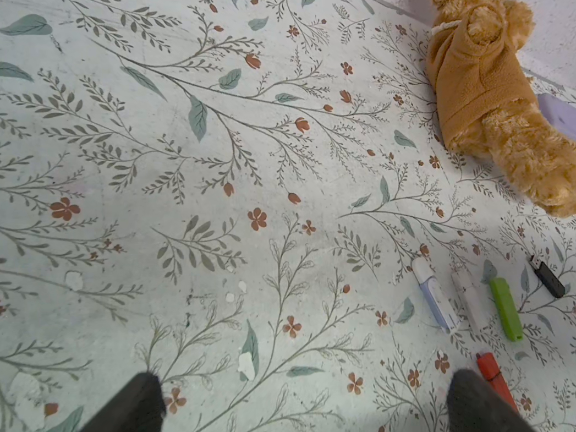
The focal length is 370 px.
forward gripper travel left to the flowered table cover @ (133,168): 7 in
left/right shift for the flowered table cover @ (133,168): 5 in to the left
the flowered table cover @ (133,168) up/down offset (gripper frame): 1 in down
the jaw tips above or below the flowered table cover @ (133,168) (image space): below
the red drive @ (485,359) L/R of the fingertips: right
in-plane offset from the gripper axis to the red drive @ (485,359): 6 in to the right, 8 in down
